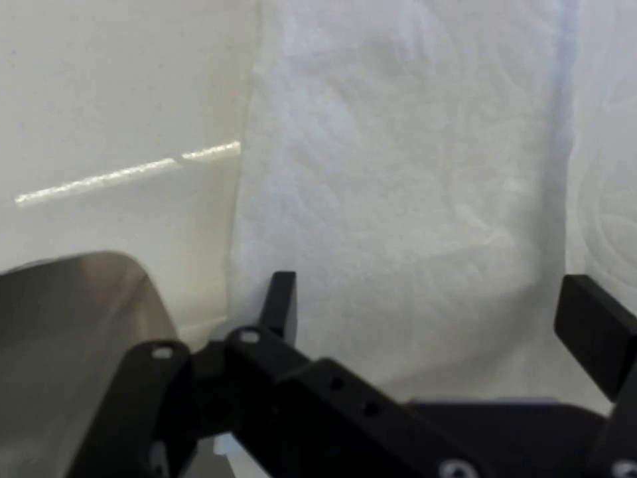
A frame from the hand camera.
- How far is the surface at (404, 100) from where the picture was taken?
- 15.2 centimeters
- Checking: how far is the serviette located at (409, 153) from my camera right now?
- 15.8 centimeters
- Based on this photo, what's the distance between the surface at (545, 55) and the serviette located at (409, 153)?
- 5.1 centimeters
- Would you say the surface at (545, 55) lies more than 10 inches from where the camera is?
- No
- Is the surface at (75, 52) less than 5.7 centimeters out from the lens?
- No
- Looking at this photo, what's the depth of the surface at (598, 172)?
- 16.4 centimeters
